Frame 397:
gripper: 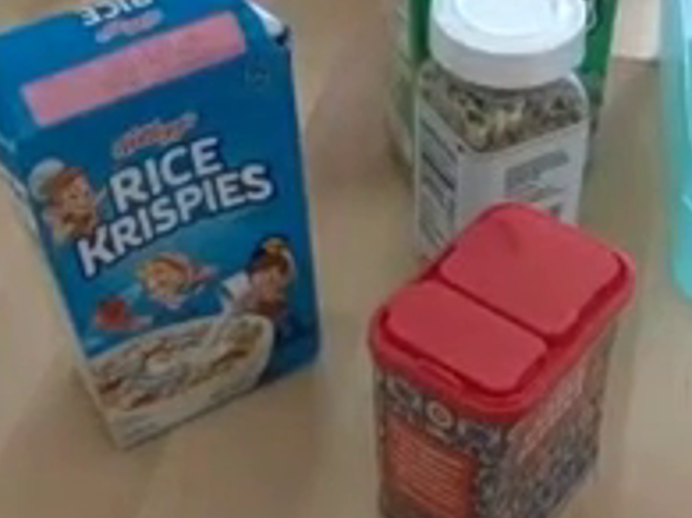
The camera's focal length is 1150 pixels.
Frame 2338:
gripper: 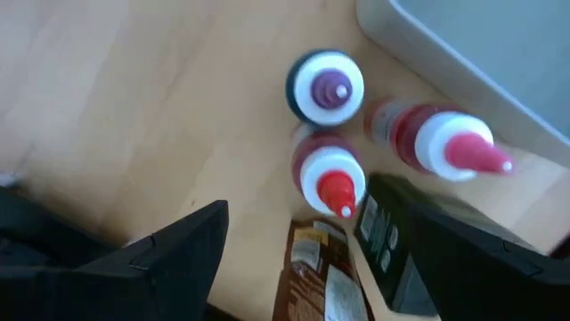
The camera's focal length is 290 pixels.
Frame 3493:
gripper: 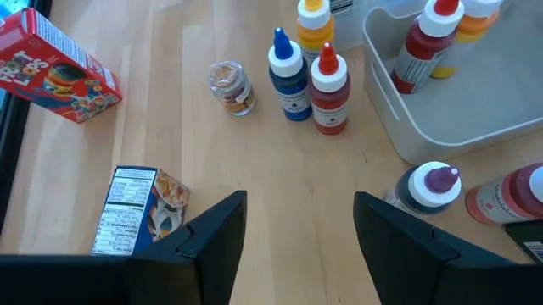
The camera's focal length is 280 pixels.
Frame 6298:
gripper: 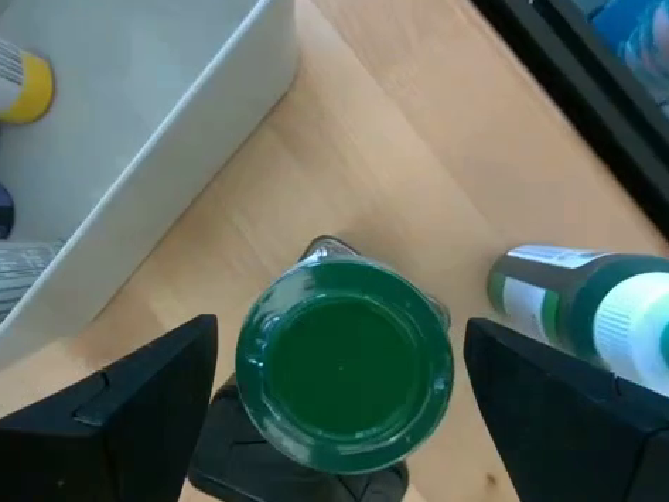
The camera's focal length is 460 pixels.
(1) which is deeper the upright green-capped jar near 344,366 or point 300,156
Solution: point 300,156
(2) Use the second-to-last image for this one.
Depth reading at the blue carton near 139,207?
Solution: around 22.4 cm
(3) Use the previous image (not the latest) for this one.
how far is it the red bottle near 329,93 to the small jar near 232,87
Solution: around 10.5 cm
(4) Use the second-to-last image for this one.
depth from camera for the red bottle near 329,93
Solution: around 22.0 cm
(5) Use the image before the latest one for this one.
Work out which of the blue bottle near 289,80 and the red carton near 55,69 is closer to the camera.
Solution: the blue bottle
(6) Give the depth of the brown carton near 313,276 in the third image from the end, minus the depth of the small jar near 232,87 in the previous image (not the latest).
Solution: -9.8 cm
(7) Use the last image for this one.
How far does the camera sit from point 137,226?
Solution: around 15.7 cm
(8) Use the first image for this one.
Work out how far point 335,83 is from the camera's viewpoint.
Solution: around 49.7 cm
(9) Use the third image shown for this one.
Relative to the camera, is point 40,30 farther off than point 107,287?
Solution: yes
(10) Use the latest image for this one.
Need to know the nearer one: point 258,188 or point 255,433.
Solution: point 255,433
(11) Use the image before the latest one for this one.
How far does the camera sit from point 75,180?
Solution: around 33.9 cm
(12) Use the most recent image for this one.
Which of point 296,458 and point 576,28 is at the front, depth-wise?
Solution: point 296,458
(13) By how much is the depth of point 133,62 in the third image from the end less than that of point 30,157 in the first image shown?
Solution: 8.5 cm
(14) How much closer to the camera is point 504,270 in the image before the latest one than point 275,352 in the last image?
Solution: 4.9 cm
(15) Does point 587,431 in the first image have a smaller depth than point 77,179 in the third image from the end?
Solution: no
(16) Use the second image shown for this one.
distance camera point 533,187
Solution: around 23.2 cm
